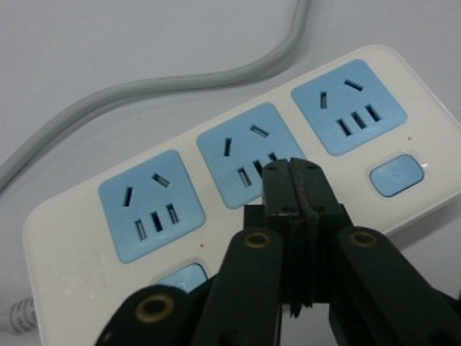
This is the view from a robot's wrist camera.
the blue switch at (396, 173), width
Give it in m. 0.011 m
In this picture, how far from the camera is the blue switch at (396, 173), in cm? 11.7 cm
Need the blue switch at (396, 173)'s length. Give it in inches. 0.7 in
